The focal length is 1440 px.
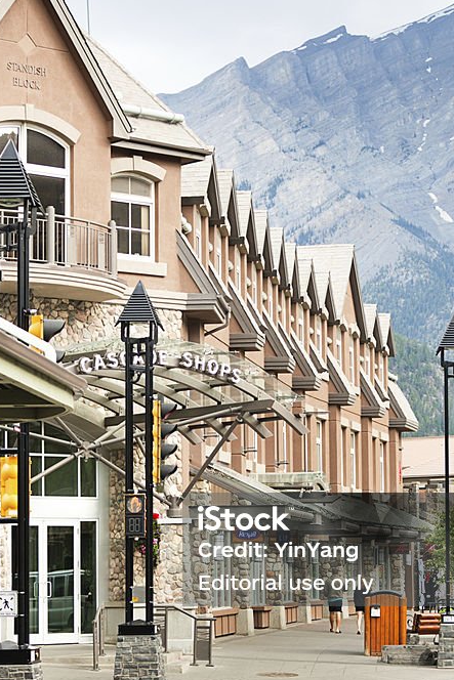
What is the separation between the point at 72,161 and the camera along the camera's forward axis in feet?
117

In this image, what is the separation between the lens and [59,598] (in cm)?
3538

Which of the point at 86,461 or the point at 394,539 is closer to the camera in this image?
the point at 394,539

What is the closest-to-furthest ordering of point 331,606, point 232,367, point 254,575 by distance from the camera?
point 254,575 → point 232,367 → point 331,606

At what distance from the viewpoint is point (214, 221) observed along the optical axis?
44210 mm

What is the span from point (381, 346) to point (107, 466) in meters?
40.2

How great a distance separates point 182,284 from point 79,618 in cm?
904

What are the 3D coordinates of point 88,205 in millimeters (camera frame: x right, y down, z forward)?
(-3408, -3319, 35632)

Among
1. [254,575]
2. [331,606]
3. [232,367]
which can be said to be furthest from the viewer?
[331,606]

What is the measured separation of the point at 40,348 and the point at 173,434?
23.2m

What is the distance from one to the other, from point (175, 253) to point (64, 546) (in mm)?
8181

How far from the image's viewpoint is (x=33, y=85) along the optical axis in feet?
116

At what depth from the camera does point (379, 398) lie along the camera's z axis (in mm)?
70881

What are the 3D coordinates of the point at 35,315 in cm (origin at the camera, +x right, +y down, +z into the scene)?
(-246, -31, 1852)

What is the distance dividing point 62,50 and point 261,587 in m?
16.9

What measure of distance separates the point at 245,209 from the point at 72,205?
15.3 meters

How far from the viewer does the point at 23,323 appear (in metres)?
17.4

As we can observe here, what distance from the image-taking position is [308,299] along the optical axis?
5972 centimetres

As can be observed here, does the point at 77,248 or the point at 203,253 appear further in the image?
the point at 203,253

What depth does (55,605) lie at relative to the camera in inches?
1392

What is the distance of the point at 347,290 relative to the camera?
68.0 meters

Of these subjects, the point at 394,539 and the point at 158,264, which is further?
the point at 158,264

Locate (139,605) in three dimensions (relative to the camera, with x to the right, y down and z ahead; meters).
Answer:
(-1.98, 6.04, 32.59)
